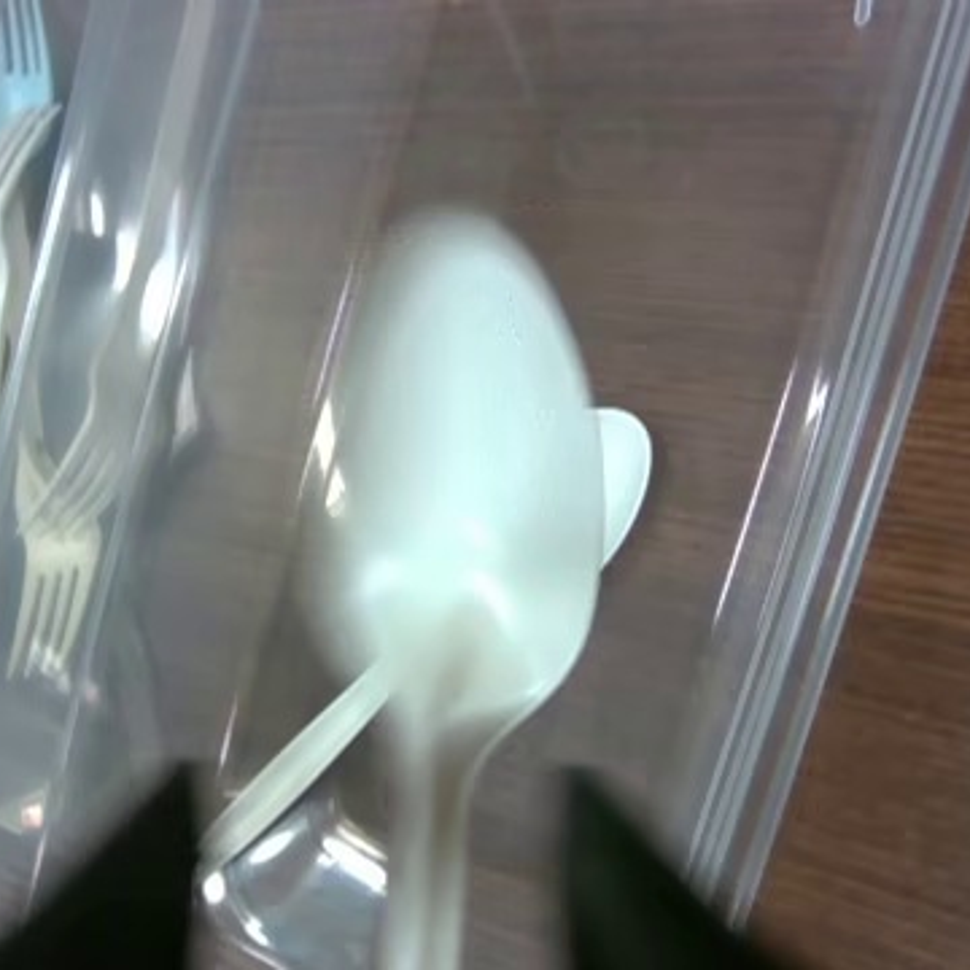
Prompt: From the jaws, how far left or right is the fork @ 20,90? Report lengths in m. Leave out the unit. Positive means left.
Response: +0.118

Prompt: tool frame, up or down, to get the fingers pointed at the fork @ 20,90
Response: up

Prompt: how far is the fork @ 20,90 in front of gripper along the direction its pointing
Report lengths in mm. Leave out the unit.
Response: 235

